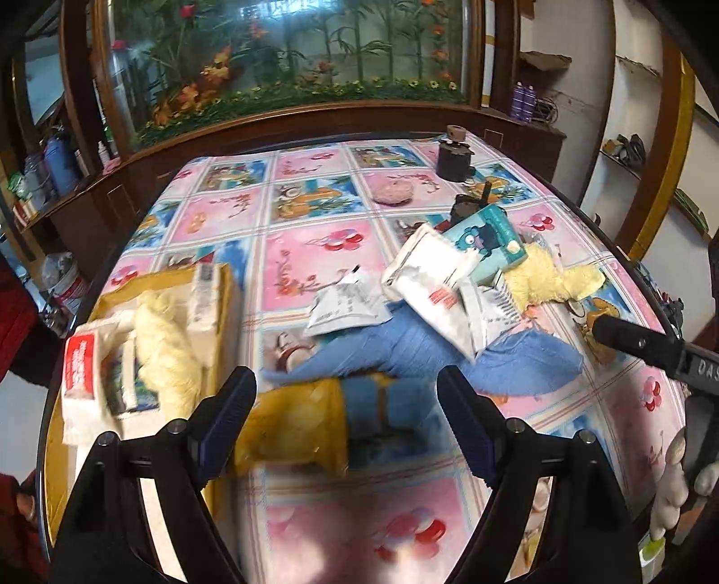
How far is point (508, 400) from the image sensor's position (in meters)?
0.175

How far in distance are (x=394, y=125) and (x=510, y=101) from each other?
2.263 ft

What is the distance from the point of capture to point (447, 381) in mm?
101

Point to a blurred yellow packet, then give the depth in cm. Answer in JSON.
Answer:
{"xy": [292, 422], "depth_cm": 14.3}

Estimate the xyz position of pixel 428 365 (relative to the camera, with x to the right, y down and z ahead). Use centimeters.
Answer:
(5.2, 4.5, 16.7)

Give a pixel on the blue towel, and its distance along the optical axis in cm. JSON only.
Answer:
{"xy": [404, 354], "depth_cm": 17.3}

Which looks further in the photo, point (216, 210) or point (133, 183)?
point (133, 183)

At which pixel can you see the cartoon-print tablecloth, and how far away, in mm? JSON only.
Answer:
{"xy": [314, 251], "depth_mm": 297}

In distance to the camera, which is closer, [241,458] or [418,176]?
[241,458]

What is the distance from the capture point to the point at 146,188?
1052mm

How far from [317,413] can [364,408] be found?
30 mm

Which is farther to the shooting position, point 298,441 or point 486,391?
point 486,391

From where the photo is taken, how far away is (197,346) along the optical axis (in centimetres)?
17.6

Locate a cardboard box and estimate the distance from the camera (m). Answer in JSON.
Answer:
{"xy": [224, 314], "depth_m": 0.190}

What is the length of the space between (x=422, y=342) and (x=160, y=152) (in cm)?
139.2

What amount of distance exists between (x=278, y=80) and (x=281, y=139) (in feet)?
0.975

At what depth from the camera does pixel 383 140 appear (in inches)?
21.93

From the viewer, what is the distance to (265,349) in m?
0.218

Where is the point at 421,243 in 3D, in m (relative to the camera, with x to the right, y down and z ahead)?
(0.064, -0.044, 0.228)

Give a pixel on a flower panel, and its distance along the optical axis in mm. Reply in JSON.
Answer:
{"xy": [287, 67], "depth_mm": 899}

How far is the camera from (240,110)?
97.6 cm

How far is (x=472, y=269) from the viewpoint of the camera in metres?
0.207
